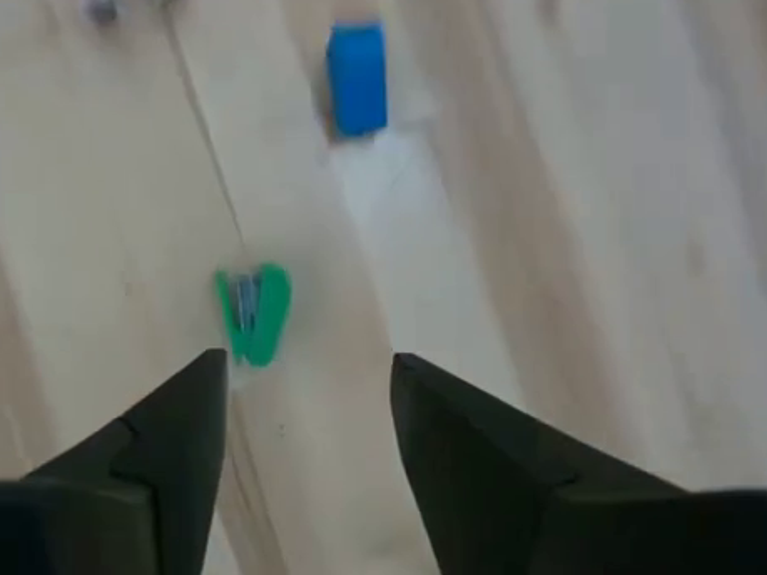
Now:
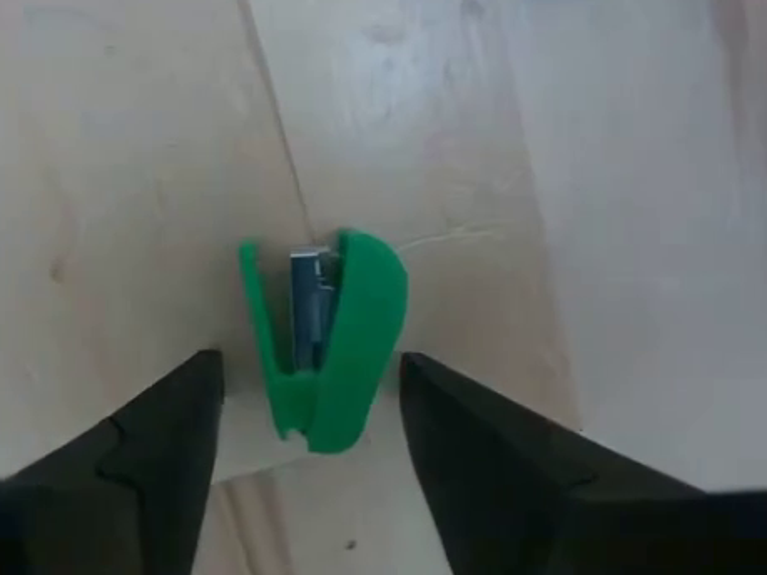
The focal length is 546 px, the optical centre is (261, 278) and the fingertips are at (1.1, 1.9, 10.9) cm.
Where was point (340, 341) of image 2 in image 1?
[262, 313]
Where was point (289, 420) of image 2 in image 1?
[240, 351]
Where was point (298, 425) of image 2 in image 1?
[244, 353]
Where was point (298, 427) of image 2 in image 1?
[244, 354]
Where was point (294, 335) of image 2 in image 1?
[242, 312]
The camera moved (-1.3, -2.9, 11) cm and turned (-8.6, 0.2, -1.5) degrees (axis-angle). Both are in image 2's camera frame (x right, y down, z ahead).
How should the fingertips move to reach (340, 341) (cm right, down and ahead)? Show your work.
Same point in image 1: (262, 313)
Lens distortion: small
Without the rotation = (262, 313) rotated by (8.6, -0.2, 1.5) degrees = (260, 231)
Parallax in y = 231 − 341 = -110 px
Pixels from centre = 231 − 278 = -47 px
Depth = (focal length × move down − pixels from centre × move ahead) / parallax = (546 × (-2.9) − (-47) × 11) / (-110) = (-1583.4 − (-517)) / (-110) = -1066.4 / (-110) = 9.7 cm
Right of the camera = (x − centre x) × depth / focal length = (340 − 261) × 9.7 / 546 = 1.4 cm
Down from the camera = (y − centre y) × depth / focal length = (341 − 278) × 9.7 / 546 = 1.1 cm
From the fingertips = (right, down, depth) − fingertips = (1.4, 1.1, 9.7) − (1.1, 1.9, 10.9) = (0.3, -0.8, -1.2) cm
Would the fingertips close on that exact spot? maybe
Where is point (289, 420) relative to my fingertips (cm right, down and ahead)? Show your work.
Same point in image 1: (240, 351)
Lens distortion: small
Without the rotation = (240, 351) rotated by (8.6, -0.2, 1.5) degrees = (237, 268)
Parallax in y = 268 − 420 = -152 px
Pixels from centre = 268 − 278 = -10 px
Depth = (focal length × move down − pixels from centre × move ahead) / parallax = (546 × (-2.9) − (-10) × 11) / (-152) = (-1583.4 − (-110)) / (-152) = -1473.4 / (-152) = 9.7 cm
Right of the camera = (x − centre x) × depth / focal length = (289 − 261) × 9.7 / 546 = 0.5 cm
Down from the camera = (y − centre y) × depth / focal length = (420 − 278) × 9.7 / 546 = 2.5 cm
From the fingertips = (right, down, depth) − fingertips = (0.5, 2.5, 9.7) − (1.1, 1.9, 10.9) = (-0.6, 0.6, -1.2) cm
Would the fingertips close on that exact spot? yes
